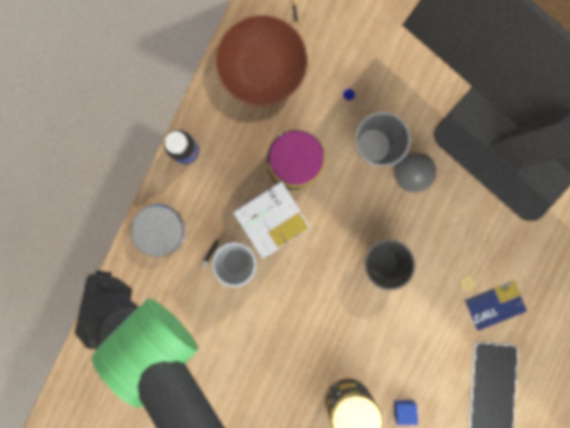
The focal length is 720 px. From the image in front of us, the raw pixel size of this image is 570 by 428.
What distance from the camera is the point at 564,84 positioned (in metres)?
0.86

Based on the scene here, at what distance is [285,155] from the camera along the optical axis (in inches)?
39.63

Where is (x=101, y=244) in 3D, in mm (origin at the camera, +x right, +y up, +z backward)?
(-502, -82, -1931)

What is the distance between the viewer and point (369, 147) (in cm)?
115.6

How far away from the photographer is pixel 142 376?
0.67 metres

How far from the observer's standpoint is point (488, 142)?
3.792 ft

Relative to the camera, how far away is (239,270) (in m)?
1.15

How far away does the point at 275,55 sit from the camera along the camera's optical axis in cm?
115.2

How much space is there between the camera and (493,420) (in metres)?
1.16

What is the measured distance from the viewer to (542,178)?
115.8 centimetres
